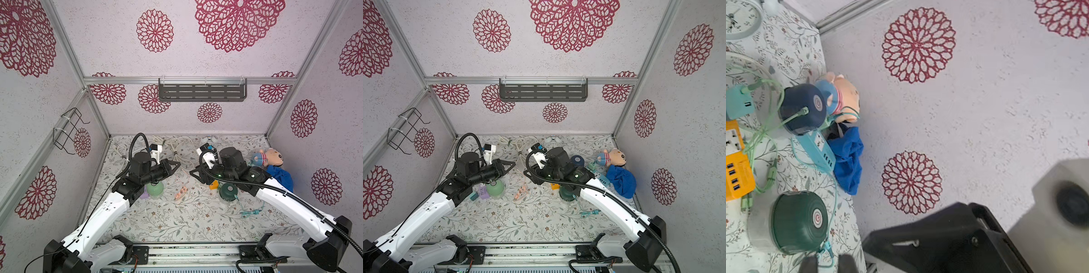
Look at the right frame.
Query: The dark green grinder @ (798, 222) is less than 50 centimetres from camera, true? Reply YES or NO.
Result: YES
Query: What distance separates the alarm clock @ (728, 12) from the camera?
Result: 30.6 centimetres
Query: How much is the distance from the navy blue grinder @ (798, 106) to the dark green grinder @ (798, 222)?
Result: 18.2 centimetres
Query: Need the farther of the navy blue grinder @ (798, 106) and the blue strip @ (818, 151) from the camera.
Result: the blue strip
